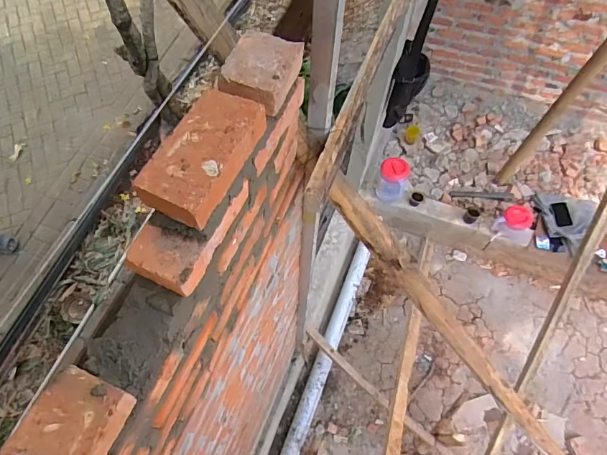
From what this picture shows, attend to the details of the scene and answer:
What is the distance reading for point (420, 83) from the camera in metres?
1.83

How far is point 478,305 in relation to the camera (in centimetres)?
245.7

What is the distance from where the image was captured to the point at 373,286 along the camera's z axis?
8.304 ft

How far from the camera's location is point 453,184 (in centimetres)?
264.5

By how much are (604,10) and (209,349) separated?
2.65 m

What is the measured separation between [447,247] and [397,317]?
0.53 meters

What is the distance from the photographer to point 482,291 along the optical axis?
2.56 metres

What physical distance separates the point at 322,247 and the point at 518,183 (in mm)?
1242

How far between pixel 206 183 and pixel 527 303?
2532 millimetres

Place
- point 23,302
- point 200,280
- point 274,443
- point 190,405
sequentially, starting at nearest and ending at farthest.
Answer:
point 200,280, point 190,405, point 274,443, point 23,302

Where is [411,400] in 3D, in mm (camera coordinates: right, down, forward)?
(574, 928, 2311)

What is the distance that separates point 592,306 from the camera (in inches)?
97.16

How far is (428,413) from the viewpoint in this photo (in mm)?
2262

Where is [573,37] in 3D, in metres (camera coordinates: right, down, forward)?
(1.420, -1.007, 2.370)

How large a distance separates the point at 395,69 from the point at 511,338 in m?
1.52

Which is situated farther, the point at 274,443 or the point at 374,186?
the point at 374,186

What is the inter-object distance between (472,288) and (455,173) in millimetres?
696

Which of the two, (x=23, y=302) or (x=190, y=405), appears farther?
(x=23, y=302)

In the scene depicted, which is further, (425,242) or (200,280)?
(425,242)

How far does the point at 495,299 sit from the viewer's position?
2539mm

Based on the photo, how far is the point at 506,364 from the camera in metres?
2.33

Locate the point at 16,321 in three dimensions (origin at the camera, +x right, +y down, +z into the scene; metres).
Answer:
(-1.634, 0.534, 2.239)

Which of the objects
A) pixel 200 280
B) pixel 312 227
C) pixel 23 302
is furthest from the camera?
pixel 23 302
